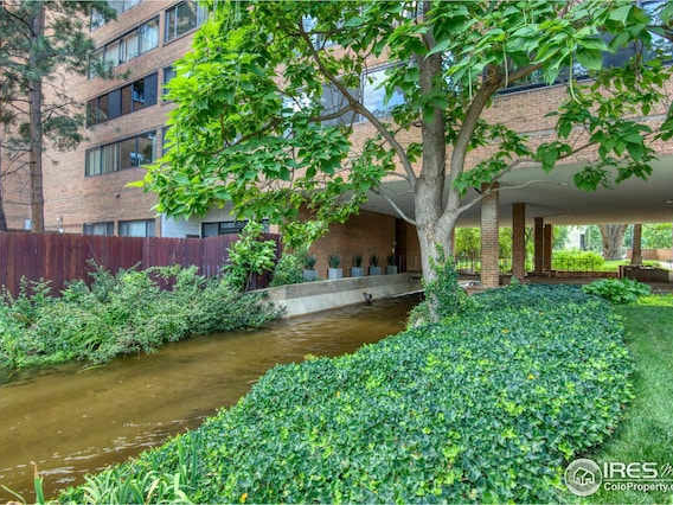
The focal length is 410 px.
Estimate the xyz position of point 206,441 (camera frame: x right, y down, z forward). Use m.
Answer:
(-0.91, 1.32, 2.84)

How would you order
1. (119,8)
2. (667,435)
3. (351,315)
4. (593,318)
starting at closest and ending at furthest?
(667,435) → (593,318) → (351,315) → (119,8)

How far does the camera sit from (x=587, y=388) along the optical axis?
9.73ft

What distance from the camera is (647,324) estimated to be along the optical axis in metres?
5.84

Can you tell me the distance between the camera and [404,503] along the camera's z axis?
2.01 m

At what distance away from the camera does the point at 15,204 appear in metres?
23.3

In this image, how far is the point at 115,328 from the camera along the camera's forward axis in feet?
26.2

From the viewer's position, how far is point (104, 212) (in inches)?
789

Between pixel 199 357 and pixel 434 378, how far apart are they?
5.78 m

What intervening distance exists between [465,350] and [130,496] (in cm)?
288

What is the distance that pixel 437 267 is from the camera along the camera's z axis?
6.05 meters

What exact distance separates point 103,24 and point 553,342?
25778 millimetres

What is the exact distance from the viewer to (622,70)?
18.9 feet

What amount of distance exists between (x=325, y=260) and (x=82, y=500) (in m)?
14.5

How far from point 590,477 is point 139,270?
37.8ft

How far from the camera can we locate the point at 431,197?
614cm

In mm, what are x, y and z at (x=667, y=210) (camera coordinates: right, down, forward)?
(13932, -1770, 17398)

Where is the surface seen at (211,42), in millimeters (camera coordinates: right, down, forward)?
(-1321, -2219, 4289)

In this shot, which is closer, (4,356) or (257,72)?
(257,72)

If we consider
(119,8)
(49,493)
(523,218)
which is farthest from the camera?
(119,8)

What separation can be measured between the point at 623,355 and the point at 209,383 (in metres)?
5.33

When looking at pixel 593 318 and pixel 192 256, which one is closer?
pixel 593 318

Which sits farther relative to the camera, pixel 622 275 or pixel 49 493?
pixel 622 275
